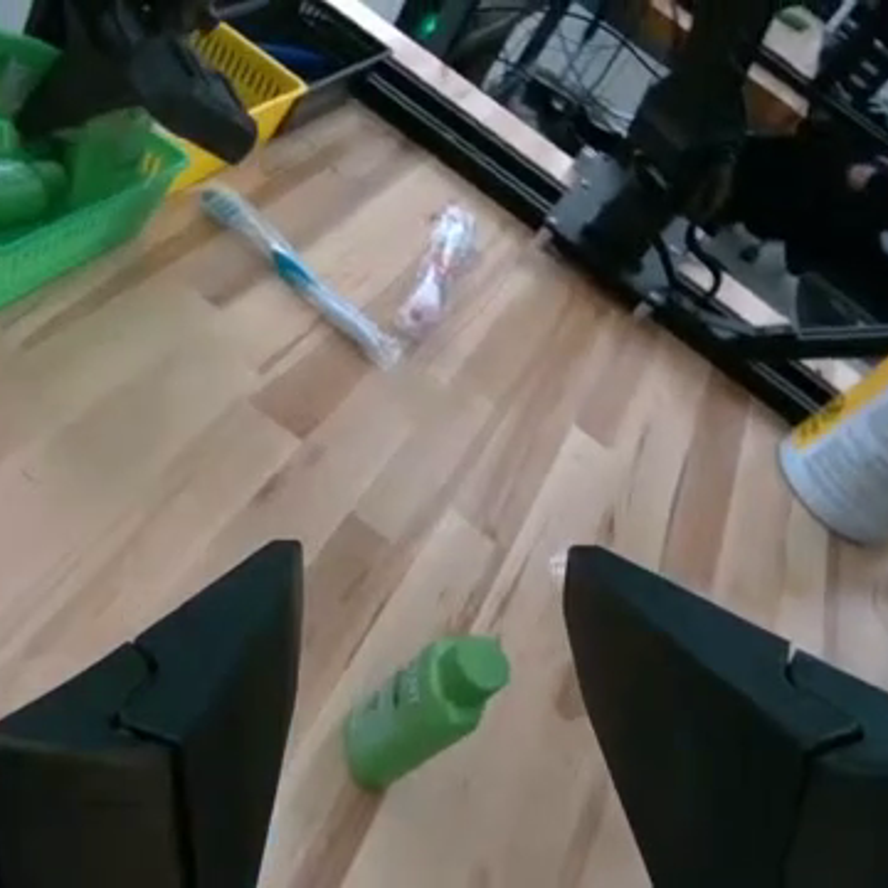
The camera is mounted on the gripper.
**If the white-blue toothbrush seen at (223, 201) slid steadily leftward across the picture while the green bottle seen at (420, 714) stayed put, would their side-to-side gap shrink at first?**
no

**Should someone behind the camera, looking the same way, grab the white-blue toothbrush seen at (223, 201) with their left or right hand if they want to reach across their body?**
right

